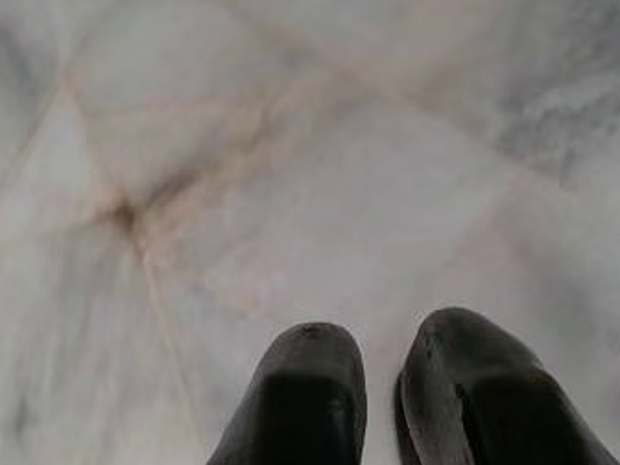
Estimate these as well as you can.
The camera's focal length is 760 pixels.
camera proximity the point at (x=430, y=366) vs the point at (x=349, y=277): the point at (x=430, y=366)
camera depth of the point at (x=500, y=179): 66.8 centimetres
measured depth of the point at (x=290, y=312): 67.8 centimetres
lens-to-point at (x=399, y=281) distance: 66.9 centimetres
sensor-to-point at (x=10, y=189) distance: 73.9 centimetres
